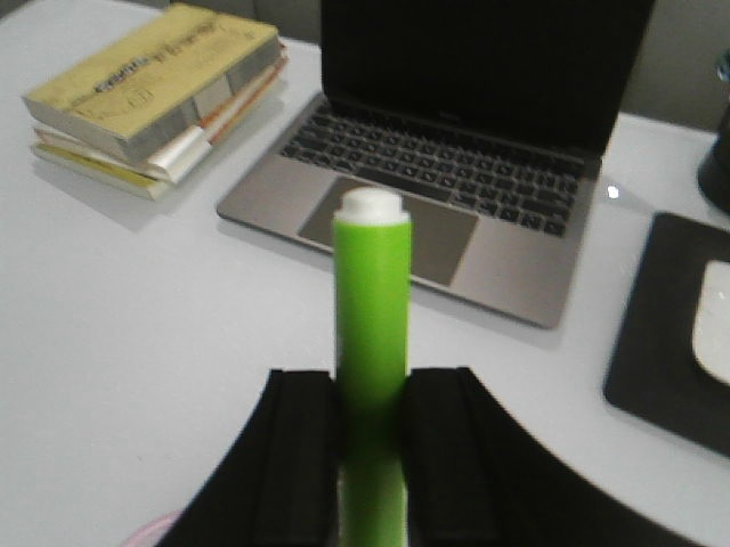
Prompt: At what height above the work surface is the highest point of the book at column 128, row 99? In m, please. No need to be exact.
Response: 0.07 m

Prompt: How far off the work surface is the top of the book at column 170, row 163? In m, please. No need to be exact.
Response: 0.04 m

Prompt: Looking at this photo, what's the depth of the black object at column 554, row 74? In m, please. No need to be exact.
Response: 0.51 m

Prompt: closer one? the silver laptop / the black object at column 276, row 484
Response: the black object

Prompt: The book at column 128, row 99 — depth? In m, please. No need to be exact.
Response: 0.51 m

